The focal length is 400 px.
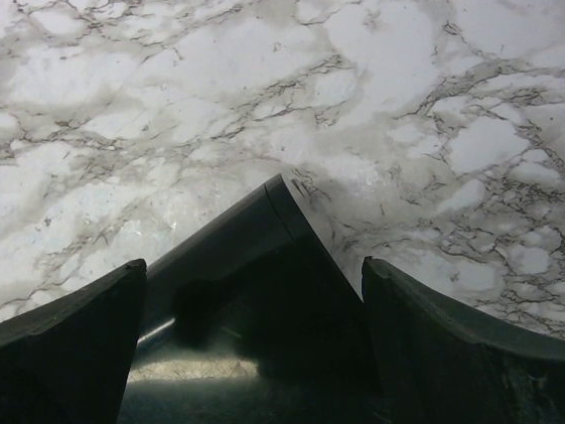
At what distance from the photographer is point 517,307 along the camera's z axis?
0.31 metres

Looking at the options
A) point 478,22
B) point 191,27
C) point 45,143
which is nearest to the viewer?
point 478,22

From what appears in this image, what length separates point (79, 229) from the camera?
0.36 meters

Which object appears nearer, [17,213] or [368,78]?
[368,78]

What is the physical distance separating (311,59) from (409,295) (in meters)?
0.27

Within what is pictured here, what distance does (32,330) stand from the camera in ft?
0.27

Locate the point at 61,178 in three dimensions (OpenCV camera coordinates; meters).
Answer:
(-0.206, -0.031, 0.360)

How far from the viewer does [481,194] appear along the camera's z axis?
1.027 ft

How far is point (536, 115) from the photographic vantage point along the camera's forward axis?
12.04 inches

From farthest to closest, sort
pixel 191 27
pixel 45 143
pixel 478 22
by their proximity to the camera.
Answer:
pixel 45 143 → pixel 191 27 → pixel 478 22

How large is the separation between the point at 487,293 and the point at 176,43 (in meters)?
0.33

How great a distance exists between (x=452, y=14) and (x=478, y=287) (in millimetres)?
216

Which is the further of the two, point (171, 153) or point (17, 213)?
point (17, 213)

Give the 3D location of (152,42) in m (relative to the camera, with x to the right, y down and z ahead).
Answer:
(-0.114, -0.149, 0.344)

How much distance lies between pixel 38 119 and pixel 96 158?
70 mm

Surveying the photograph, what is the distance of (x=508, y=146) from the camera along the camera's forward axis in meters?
0.31

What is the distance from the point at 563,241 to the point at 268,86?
0.26 metres

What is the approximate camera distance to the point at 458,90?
12.30 inches

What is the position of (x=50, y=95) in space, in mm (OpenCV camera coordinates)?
(-215, -108, 358)

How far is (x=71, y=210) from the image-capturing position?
360mm

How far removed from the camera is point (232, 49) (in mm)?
335

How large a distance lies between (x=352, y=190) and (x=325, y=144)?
4.4 centimetres

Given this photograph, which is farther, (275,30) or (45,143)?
(45,143)
